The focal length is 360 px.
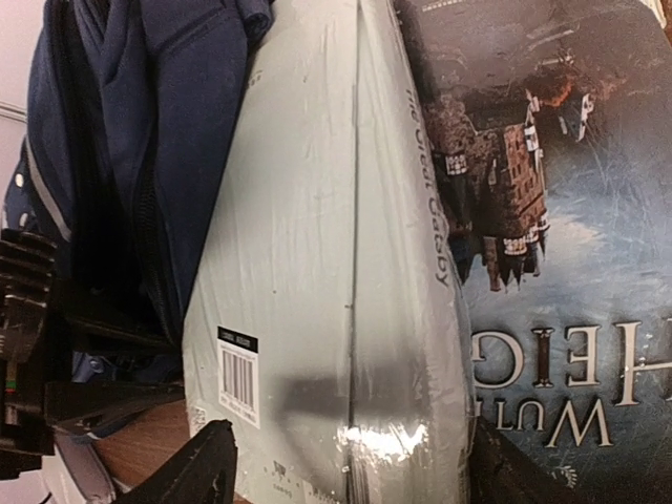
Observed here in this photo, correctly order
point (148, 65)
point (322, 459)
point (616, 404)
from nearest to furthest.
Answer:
point (616, 404) < point (322, 459) < point (148, 65)

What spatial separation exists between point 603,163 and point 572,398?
67 mm

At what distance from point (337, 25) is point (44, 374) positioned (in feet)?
0.62

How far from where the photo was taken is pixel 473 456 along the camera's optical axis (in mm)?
81

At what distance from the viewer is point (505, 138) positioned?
97 millimetres

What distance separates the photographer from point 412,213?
0.09 meters

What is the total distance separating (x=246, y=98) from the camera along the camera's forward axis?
142 mm

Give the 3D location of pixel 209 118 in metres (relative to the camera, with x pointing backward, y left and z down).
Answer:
(-0.141, 0.057, -0.057)

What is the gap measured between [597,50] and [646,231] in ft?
0.19

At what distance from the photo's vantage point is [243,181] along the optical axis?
0.14 metres

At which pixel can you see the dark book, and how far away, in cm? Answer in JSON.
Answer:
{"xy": [546, 210], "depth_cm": 8.9}

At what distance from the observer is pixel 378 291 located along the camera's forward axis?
94mm

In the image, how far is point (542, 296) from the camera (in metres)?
0.09

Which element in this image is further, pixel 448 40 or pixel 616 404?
pixel 448 40

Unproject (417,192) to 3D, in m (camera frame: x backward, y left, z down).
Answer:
(-0.091, -0.020, -0.015)

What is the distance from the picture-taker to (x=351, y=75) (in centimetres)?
10.5

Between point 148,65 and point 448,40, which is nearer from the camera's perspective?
point 448,40
